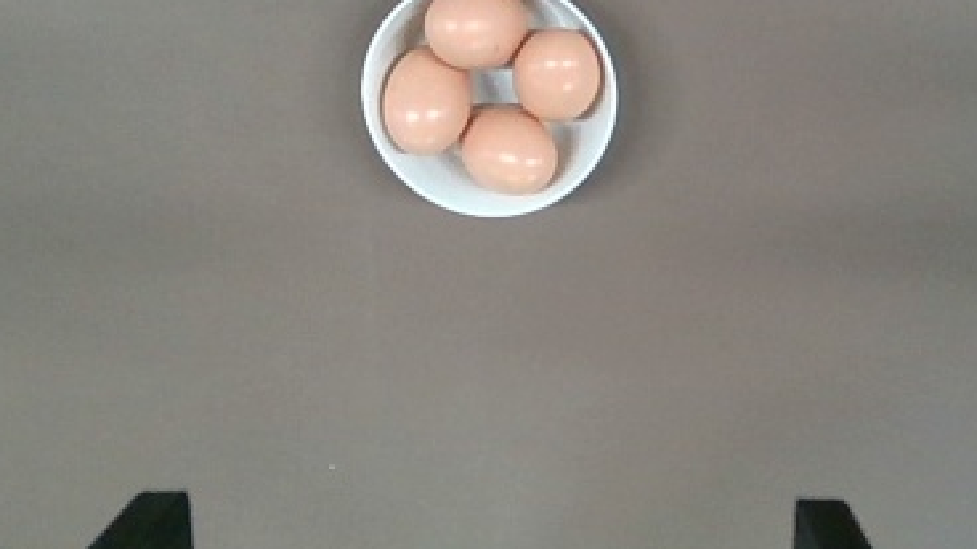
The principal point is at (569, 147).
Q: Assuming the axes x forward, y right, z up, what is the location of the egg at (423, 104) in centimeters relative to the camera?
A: (47.5, -6.7, 2.0)
